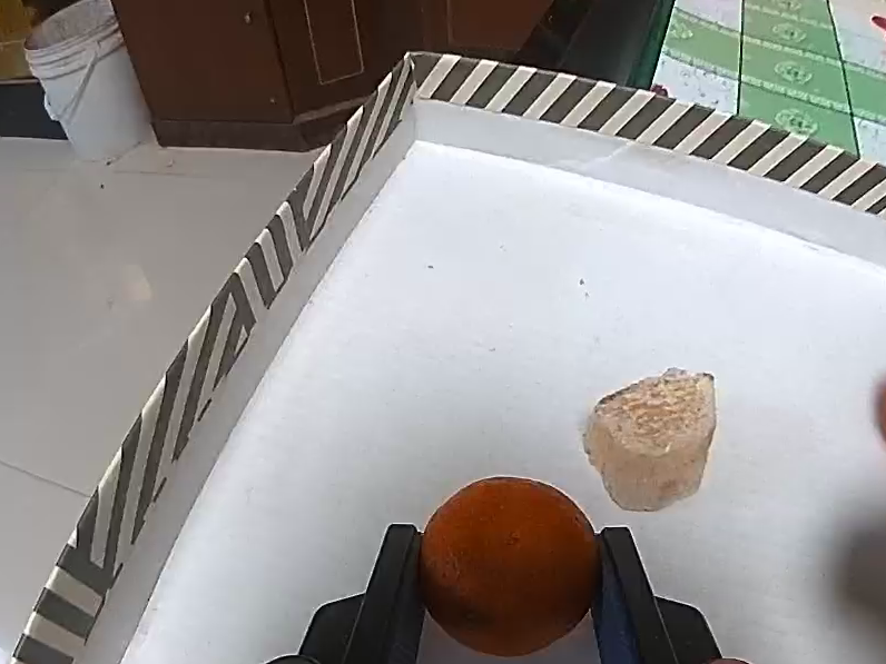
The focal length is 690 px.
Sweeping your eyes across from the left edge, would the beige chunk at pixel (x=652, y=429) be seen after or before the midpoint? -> after
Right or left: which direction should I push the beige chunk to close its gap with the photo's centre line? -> left
